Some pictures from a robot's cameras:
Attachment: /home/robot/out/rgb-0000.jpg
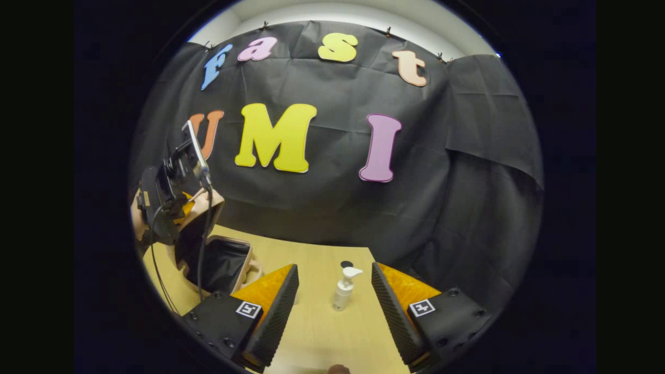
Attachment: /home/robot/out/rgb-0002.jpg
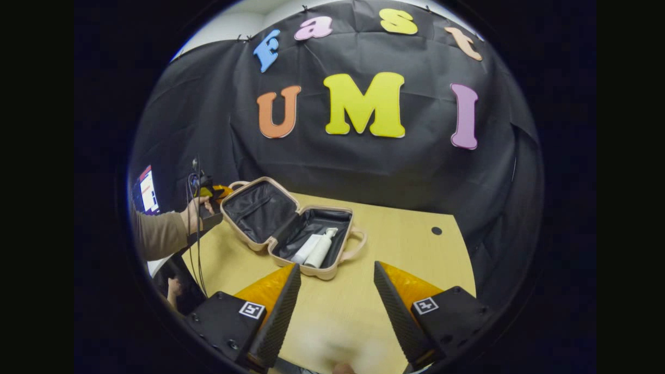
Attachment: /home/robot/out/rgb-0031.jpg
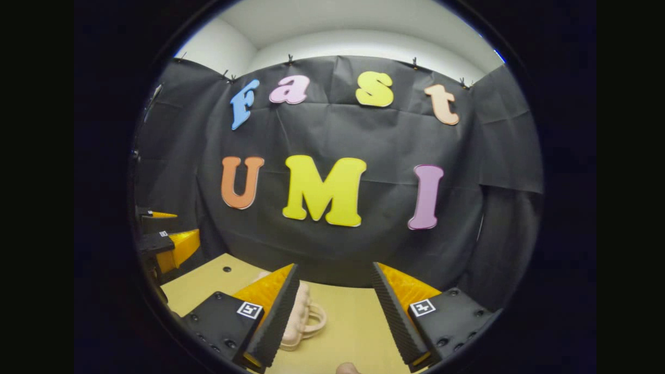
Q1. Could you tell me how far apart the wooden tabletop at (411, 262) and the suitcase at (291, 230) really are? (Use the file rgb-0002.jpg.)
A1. roughly 17.5 inches

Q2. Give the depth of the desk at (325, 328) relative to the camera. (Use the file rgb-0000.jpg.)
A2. That's 13.8 inches.

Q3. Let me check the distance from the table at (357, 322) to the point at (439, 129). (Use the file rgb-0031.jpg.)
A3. Looks like 41.0 inches.

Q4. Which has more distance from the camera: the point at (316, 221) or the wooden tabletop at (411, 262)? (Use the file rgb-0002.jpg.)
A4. Probably the point at (316, 221).

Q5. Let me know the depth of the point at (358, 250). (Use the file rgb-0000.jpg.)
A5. I'd estimate 33.3 inches.

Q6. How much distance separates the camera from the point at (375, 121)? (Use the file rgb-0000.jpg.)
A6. 28.9 inches or so.

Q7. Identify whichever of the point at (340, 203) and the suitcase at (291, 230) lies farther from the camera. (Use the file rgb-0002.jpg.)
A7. Looks like the point at (340, 203).

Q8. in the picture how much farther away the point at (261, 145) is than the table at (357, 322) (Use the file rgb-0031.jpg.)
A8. 15.1 inches more distance.

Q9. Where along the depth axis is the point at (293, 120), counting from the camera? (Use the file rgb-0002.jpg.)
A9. It's roughly 35.1 inches from the lens.

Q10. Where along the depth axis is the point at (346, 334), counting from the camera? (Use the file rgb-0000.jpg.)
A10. It's 13.1 inches away.

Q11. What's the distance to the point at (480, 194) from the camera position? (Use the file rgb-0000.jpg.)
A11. Depth: 26.2 inches.

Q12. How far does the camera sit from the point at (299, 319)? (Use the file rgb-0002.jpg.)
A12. Roughly 13.2 inches from the viewpoint.

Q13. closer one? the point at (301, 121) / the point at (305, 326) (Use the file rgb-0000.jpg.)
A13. Closer: the point at (305, 326)

